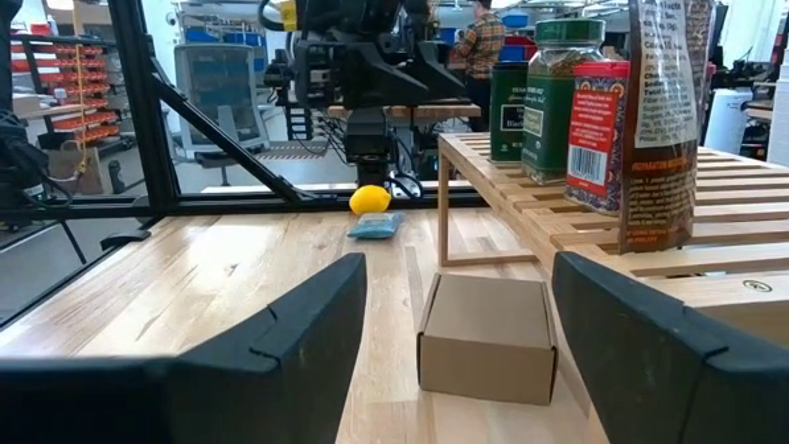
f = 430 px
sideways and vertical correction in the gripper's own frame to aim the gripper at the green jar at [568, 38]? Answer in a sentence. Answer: Move the gripper 81 millimetres right and 61 millimetres up.
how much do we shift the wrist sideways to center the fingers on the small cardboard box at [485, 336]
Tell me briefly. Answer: Around 36 millimetres right.
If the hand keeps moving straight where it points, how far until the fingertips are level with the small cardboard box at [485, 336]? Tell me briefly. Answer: 174 millimetres from the fingertips.
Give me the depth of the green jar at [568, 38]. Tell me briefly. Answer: Depth: 270 millimetres.
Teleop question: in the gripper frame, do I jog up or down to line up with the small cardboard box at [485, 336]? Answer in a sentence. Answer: Move down.
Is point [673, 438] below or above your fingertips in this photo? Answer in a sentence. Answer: Point [673, 438] appears below the fingertips in the photo.
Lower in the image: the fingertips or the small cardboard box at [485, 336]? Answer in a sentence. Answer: In the image, the small cardboard box at [485, 336] appears lower than the fingertips.
